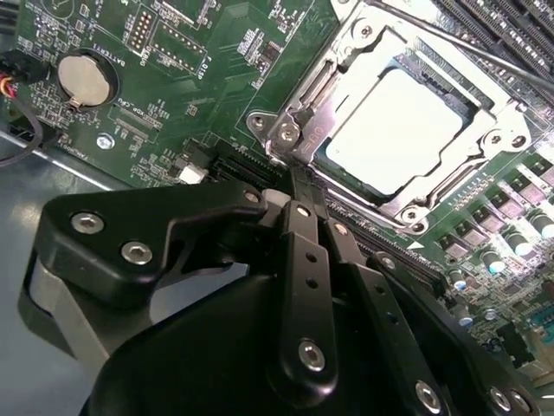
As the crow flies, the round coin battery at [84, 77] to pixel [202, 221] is 87 mm.
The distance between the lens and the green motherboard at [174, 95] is 140 mm.
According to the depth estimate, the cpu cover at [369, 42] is 120 mm from the camera.
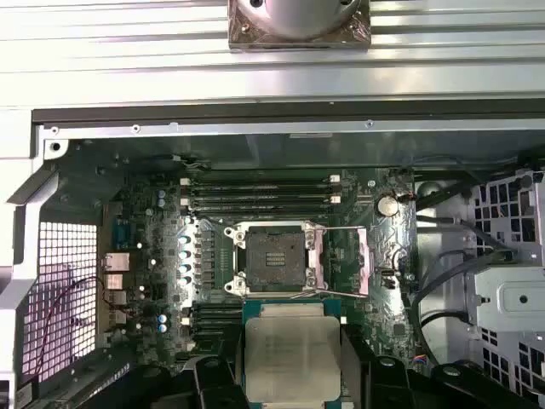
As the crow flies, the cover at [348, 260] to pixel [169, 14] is 258 mm.
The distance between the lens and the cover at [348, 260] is 338 mm.
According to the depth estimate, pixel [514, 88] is 196 mm from the camera.
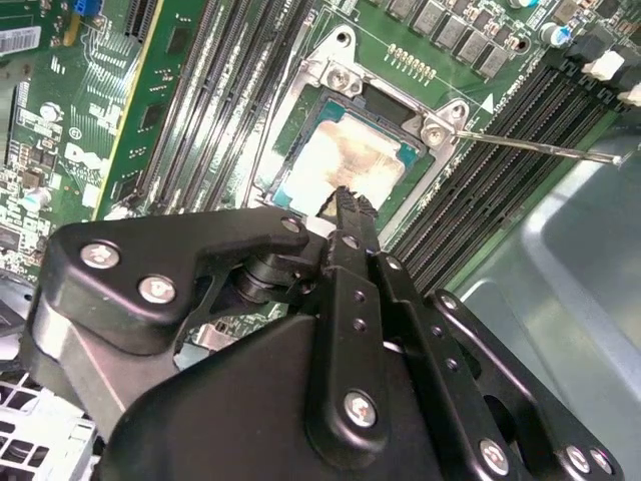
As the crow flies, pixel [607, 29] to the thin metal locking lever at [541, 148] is 70 mm.
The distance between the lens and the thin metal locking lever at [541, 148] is 123 mm.
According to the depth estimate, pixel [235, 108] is 163 mm from the camera.
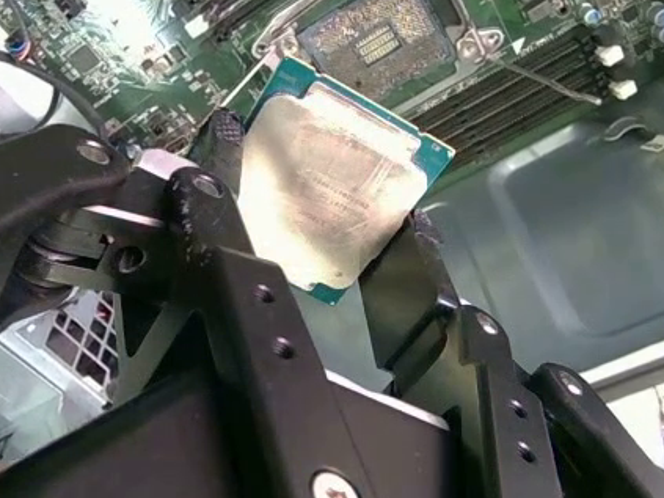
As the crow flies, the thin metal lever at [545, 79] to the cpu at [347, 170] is 205 mm.
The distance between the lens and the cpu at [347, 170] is 140 mm.
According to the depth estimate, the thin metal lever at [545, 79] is 308 mm from the camera.
